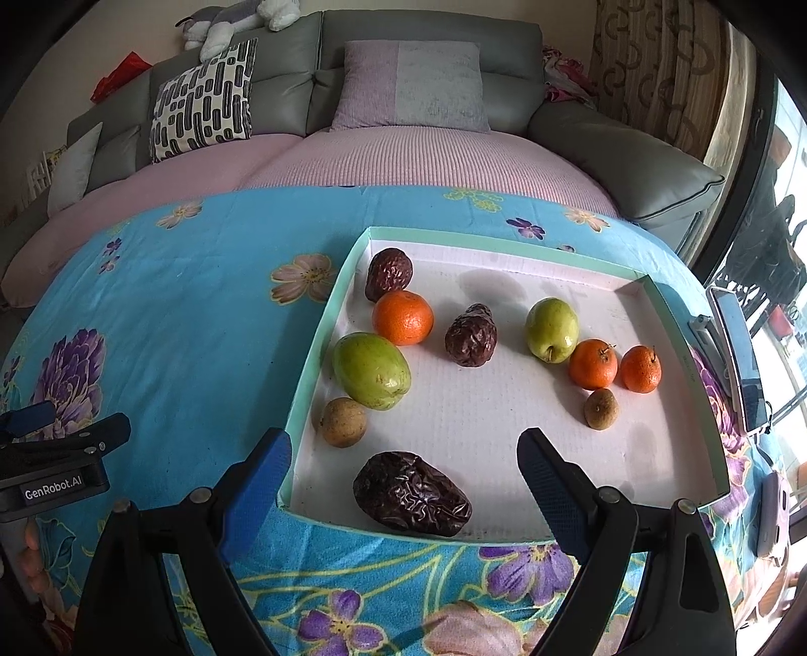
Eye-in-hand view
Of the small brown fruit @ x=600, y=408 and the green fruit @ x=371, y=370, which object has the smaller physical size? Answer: small brown fruit
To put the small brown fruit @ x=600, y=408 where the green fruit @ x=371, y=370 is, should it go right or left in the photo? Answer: left
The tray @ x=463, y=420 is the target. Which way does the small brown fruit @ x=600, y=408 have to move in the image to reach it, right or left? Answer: left
